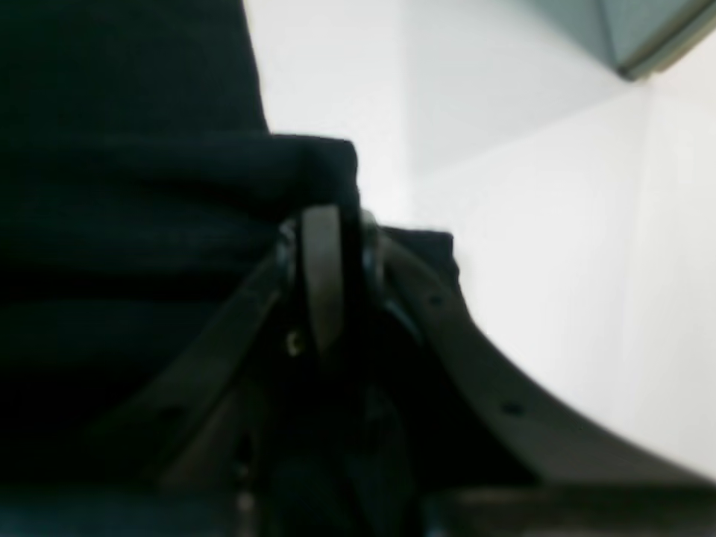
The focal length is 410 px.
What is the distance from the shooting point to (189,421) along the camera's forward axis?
5.5cm

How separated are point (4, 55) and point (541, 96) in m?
0.255

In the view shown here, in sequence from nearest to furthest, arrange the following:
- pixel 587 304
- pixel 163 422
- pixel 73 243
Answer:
pixel 163 422 → pixel 73 243 → pixel 587 304

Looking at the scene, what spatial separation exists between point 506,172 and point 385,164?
6.4 centimetres

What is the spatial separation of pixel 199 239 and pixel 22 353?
0.216ft

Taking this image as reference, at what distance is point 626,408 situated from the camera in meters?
0.184

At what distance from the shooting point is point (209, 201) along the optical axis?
0.493 feet

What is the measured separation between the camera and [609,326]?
19.5 cm

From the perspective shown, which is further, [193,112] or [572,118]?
[572,118]

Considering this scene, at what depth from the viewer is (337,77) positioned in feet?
0.654

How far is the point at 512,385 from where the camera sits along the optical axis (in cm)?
6.2

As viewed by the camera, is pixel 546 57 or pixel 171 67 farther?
pixel 546 57

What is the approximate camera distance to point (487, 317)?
0.180m

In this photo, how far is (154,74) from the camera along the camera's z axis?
166 millimetres

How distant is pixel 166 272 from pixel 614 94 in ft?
0.873

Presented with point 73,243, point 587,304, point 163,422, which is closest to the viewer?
point 163,422

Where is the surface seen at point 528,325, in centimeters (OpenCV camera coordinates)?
(7.5, 2.5, 18.4)

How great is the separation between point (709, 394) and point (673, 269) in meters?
0.062

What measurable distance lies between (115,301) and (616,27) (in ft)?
1.013

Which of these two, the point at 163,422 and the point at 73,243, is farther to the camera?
the point at 73,243

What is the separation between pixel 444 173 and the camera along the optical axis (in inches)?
7.80

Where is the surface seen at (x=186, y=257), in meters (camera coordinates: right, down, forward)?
(-0.061, -0.004, 0.142)

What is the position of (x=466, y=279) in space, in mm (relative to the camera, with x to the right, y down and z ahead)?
(48, 5, 183)
